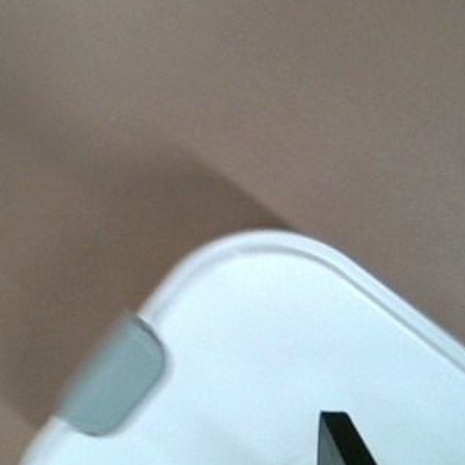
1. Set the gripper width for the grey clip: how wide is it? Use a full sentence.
To fit around the grey clip, the fingers should spread 35 mm.
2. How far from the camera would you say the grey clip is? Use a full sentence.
The distance from the camera to the grey clip is 273 mm.
